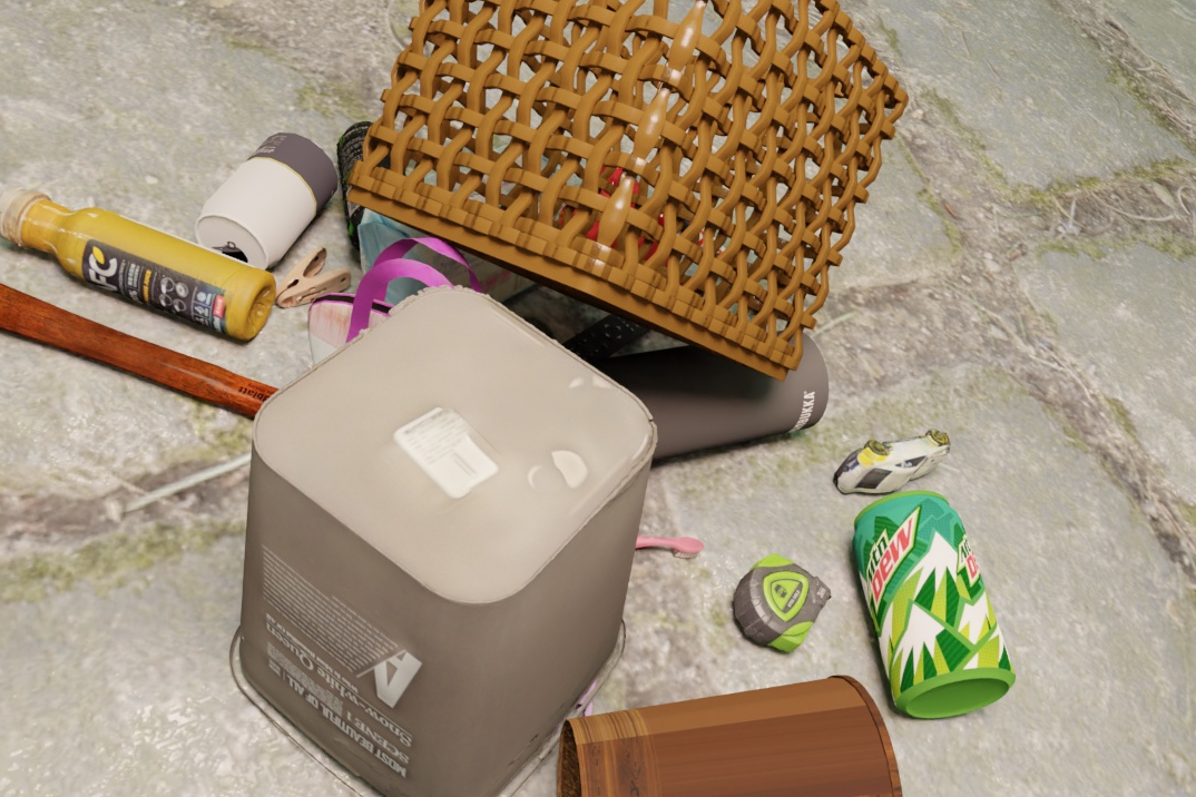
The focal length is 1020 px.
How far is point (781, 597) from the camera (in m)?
0.703
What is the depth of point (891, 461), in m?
0.811
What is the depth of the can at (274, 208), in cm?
78.3
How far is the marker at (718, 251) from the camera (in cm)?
94.1
